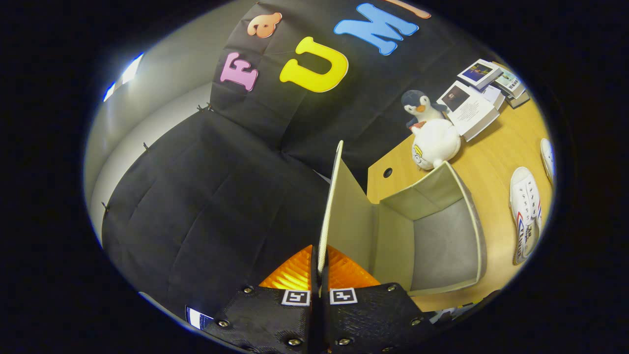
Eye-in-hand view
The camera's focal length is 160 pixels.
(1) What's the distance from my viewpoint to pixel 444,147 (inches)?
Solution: 13.1 in.
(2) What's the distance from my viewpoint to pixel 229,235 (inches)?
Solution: 22.3 in.
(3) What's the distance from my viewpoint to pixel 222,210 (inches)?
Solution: 23.9 in.
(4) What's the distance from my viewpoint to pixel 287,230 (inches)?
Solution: 28.6 in.
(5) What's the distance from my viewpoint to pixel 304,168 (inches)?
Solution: 38.7 in.
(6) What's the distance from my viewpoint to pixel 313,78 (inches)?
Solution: 23.6 in.
